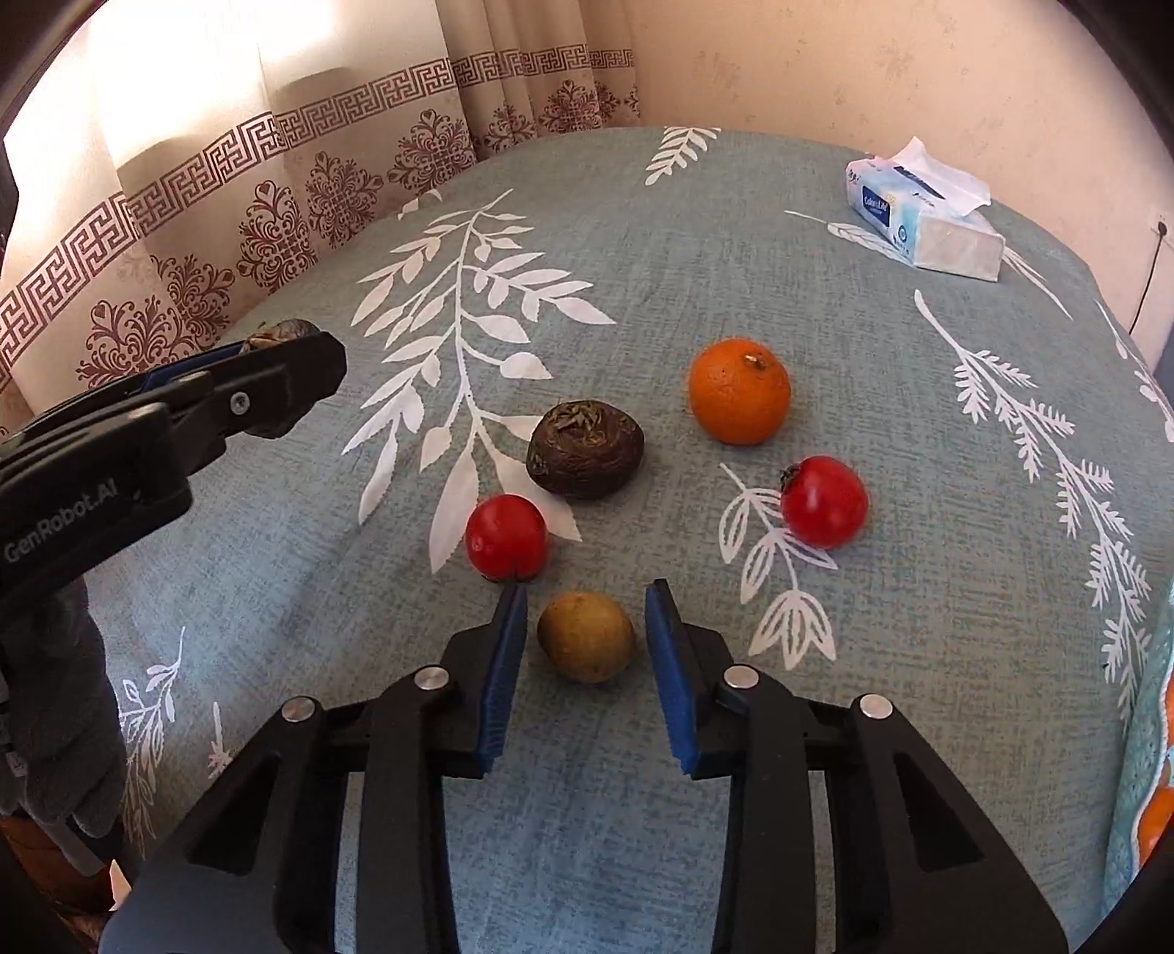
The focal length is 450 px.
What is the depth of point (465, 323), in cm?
24.2
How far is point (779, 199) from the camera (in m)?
0.293
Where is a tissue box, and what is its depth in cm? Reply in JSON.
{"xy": [894, 200], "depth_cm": 21.5}
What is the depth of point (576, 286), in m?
0.246
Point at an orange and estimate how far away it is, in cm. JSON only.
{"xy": [739, 389], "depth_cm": 14.4}
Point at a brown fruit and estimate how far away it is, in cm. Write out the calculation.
Pixel: (585, 630)
Opposite edges: (550, 659), (623, 611)
Size in pixels = sqrt((623 - 550)^2 + (659 - 611)^2) = 87 px
Physical size: about 2.3 cm
Distance = focal length * physical size / size in pixels = 450 * 2.3 / 87 = 11.9 cm
